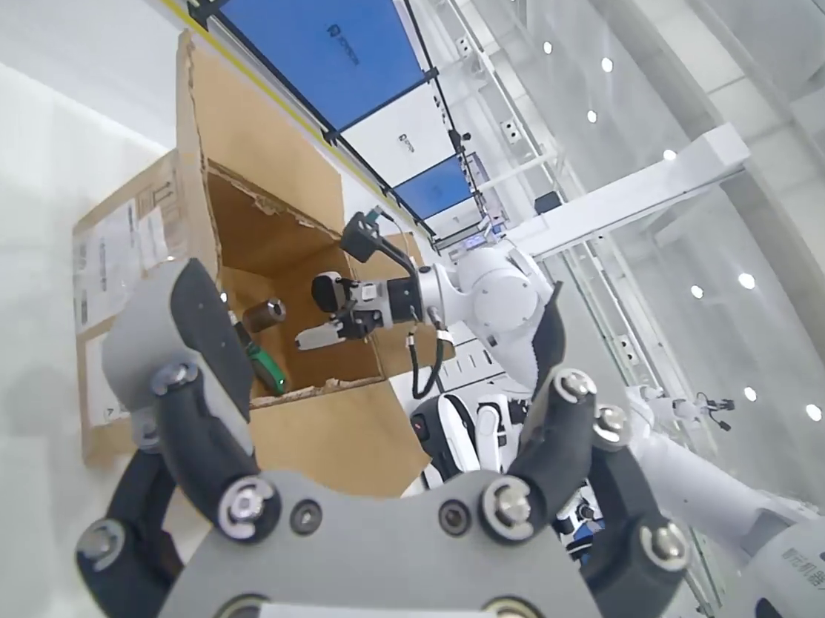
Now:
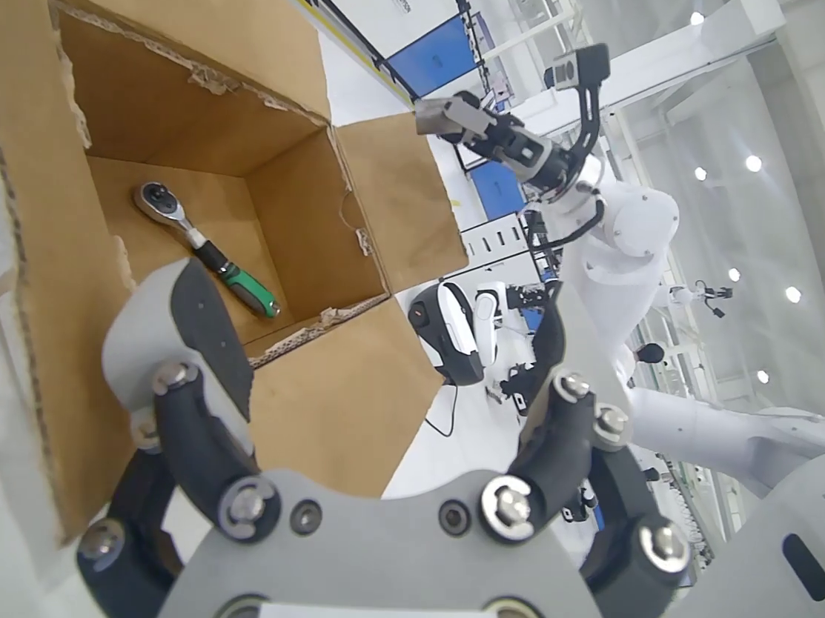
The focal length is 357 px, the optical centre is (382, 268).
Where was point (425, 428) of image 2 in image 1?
hidden
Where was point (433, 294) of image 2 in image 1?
[433, 407]
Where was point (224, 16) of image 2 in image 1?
[278, 164]
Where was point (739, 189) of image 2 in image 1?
[738, 306]
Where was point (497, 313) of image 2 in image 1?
[500, 428]
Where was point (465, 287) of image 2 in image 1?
[466, 400]
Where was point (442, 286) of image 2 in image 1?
[442, 398]
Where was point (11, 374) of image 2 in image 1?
[81, 402]
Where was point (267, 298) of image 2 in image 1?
[279, 376]
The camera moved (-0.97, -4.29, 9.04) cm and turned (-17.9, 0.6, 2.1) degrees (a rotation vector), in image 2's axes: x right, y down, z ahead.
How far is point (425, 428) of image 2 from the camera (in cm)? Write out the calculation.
Match in image 1: hidden, so can't triangulate
Depth by eye: about 214.6 cm
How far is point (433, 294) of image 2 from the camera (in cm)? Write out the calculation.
Match in image 1: (433, 407)
Lens distortion: small
Corrected for the turn = (433, 407) rotated by (17.9, -0.6, -2.1) degrees = (429, 287)
Disparity in y = 287 - 294 = -7 px, too small to triangulate
Depth by eye: about 244.3 cm
